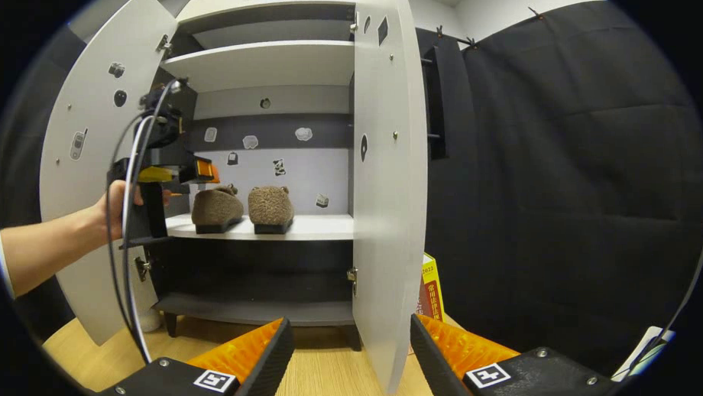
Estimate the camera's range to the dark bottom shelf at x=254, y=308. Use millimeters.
443

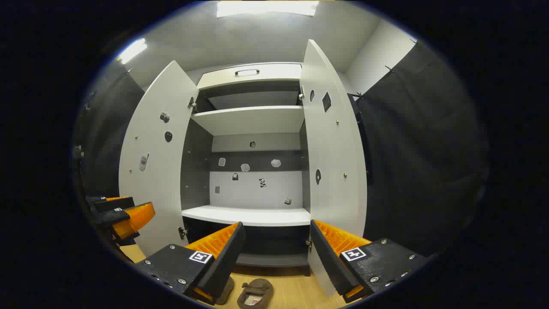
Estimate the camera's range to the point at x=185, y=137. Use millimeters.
467

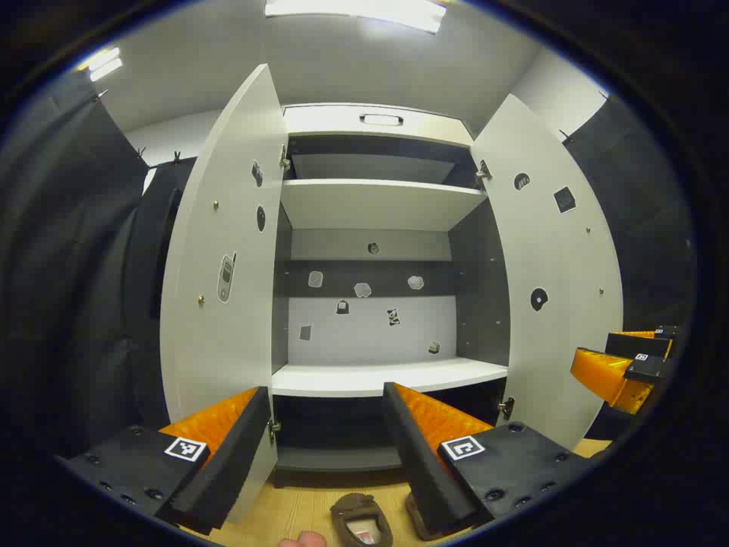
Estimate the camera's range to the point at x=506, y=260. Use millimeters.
451

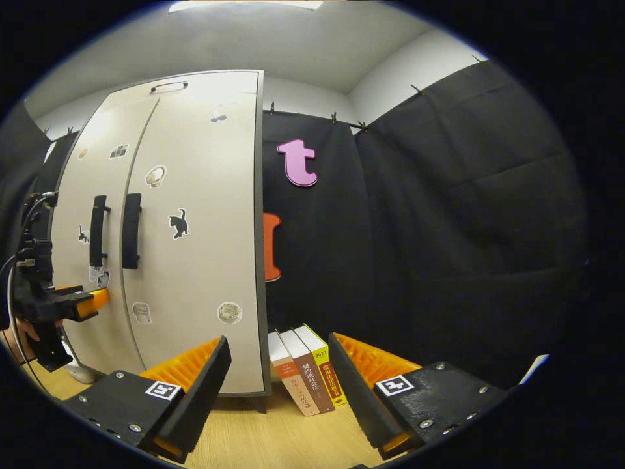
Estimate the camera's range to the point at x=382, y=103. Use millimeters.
1658

